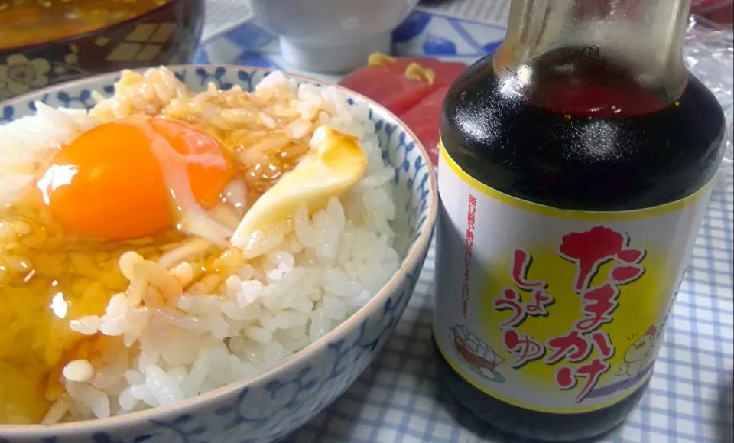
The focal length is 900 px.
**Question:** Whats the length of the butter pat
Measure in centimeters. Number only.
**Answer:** 3.7

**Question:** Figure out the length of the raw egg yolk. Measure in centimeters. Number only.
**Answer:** 4.3

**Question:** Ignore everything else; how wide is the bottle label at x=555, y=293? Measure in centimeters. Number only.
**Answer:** 4.8

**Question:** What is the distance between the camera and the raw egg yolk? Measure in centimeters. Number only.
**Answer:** 20.5

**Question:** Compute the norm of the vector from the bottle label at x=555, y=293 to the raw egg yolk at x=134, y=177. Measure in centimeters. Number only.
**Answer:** 9.7

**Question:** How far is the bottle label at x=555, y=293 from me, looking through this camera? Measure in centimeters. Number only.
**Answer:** 17.9

